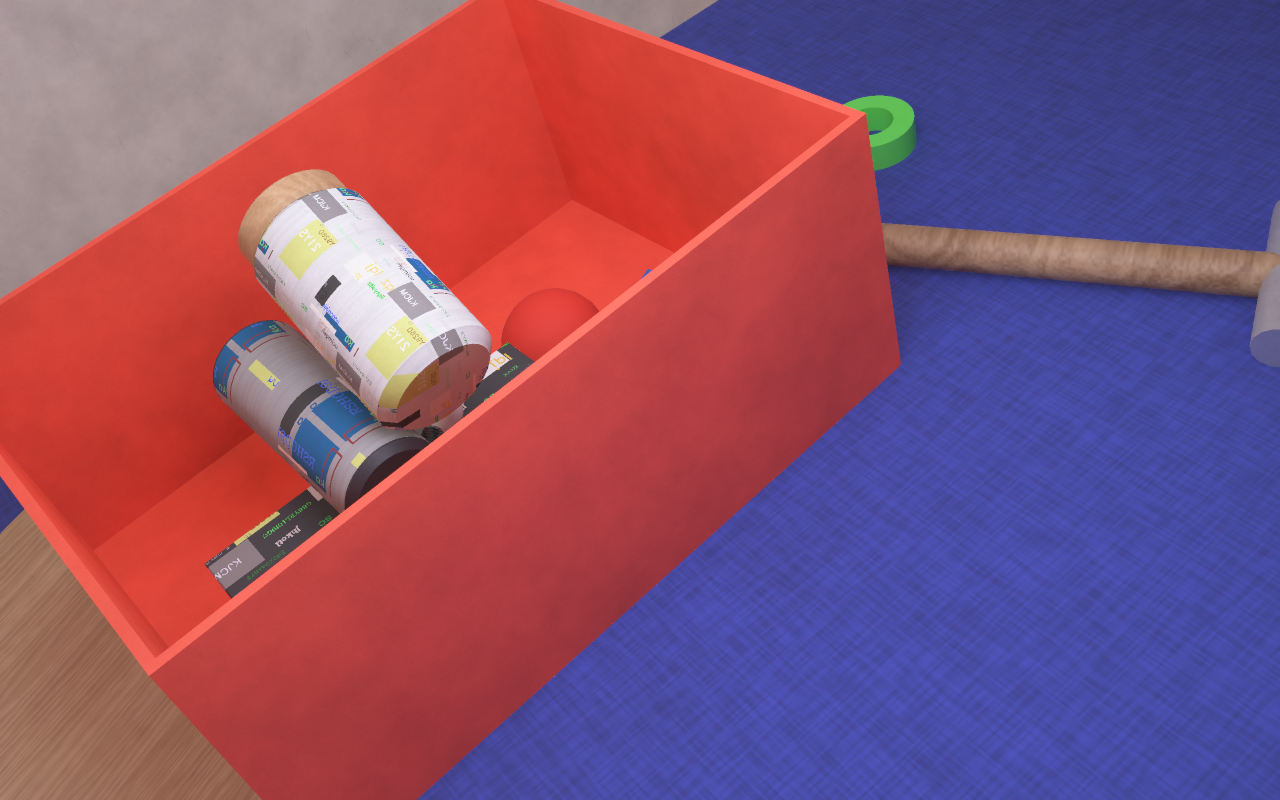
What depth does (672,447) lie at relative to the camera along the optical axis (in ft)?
2.08

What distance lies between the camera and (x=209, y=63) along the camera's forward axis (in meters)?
1.21

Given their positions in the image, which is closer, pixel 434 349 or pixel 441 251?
pixel 434 349

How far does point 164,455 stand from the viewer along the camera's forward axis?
2.602 ft

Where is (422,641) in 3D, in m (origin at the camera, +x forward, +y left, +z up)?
(0.574, 0.096, -0.106)

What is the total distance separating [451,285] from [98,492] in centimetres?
25.9

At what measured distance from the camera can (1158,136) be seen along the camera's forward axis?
82.5 centimetres

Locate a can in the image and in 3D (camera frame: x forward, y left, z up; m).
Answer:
(308, 413), at (0.628, 0.159, -0.006)

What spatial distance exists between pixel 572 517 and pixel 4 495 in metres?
0.45

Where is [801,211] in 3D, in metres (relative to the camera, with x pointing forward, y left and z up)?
(0.622, -0.077, 0.090)

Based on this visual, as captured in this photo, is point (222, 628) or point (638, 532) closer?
point (222, 628)

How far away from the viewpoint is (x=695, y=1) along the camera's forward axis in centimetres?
152.4

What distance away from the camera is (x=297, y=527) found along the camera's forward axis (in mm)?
657

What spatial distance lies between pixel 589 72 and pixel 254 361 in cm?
27.6

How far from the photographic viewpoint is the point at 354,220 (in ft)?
2.01

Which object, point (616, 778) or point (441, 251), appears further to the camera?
point (441, 251)

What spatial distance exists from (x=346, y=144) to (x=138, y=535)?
0.27m

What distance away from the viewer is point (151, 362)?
0.76 m
